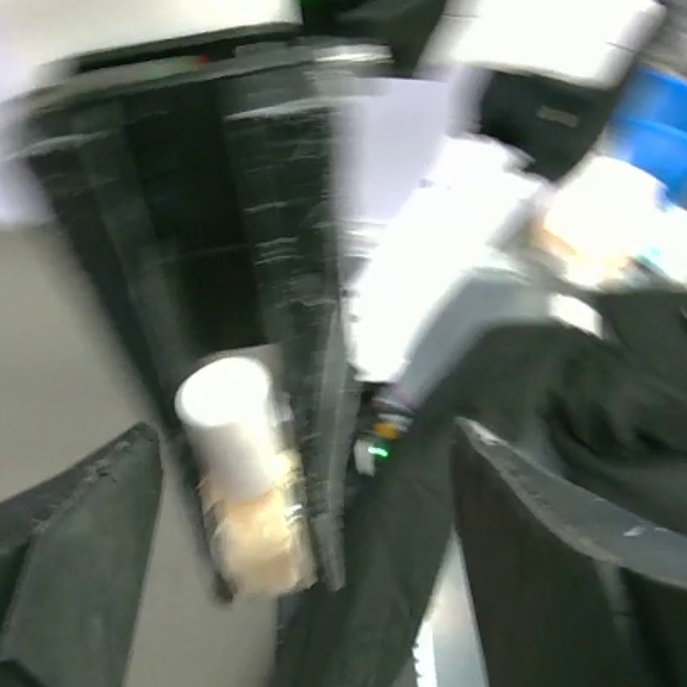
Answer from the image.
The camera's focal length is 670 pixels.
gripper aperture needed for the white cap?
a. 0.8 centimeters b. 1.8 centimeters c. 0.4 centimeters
b

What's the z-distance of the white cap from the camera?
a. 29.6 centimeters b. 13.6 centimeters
b

